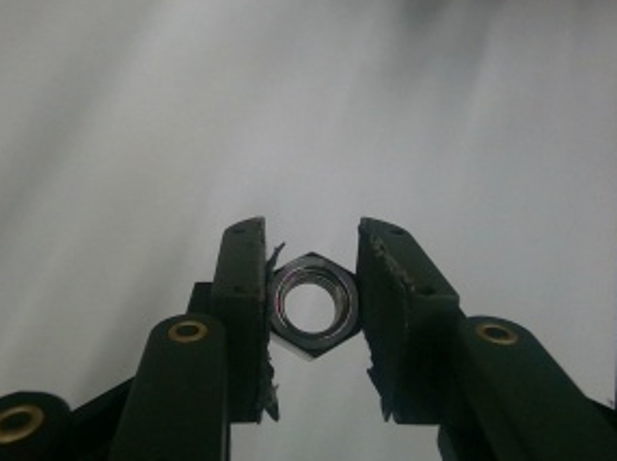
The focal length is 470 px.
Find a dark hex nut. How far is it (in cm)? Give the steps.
Pixel: (311, 268)
Endpoints: (310, 253), (317, 356)
Apparent size = √((317 − 310)² + (356 − 253)²) = 103 px
Actual size ≈ 2.0 cm
Distance from the camera = focal length × actual size / apparent size = 470 × 2.0 / 103 = 9.1 cm
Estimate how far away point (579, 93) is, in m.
0.215
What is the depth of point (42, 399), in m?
0.061
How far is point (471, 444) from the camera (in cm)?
6.5
